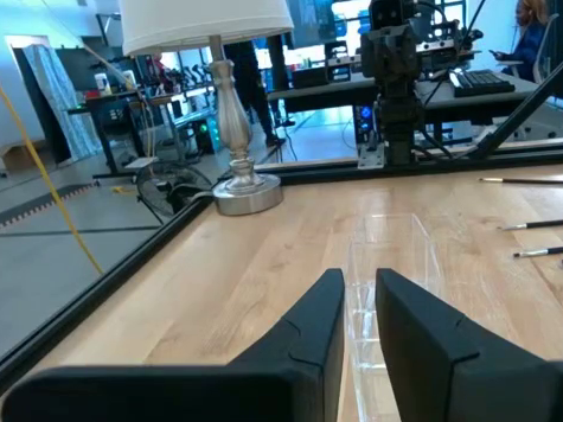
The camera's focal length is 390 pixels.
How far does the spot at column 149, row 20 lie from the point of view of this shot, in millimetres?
527 millimetres or so.
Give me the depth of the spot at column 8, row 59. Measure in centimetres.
Around 569.4 centimetres.
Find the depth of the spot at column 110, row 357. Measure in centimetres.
I'd say 38.9 centimetres.
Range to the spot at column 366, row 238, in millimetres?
Roughly 518 millimetres.
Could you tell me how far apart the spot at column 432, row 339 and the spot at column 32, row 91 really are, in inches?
It's about 274.9 inches.
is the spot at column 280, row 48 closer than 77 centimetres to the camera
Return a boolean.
false
